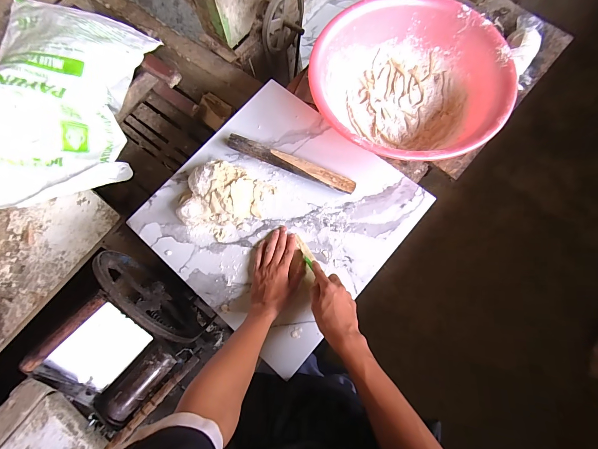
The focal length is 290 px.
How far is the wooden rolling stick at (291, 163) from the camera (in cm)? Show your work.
Opposite edges: (226, 138), (355, 188)
Real span ≈ 30.8 cm
Span in pixels = sqrt((355 - 226)^2 + (188 - 138)^2) = 138 px
Depth = focal length * real span / span in pixels = 290 * 30.8 / 138 = 64.7 cm
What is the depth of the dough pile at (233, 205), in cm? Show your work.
Opposite edges: (188, 177), (266, 216)
Real span ≈ 18.8 cm
Span in pixels = sqrt((266 - 188)^2 + (216 - 177)^2) = 87 px
Depth = focal length * real span / span in pixels = 290 * 18.8 / 87 = 62.7 cm
